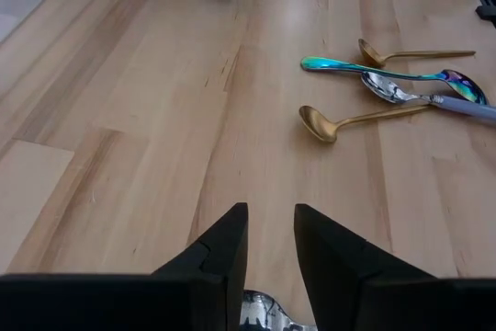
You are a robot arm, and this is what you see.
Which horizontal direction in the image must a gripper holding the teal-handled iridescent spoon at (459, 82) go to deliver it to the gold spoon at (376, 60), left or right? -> left
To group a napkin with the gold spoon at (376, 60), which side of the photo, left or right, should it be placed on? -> right
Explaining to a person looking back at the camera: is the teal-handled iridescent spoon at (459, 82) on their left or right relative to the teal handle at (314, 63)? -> left
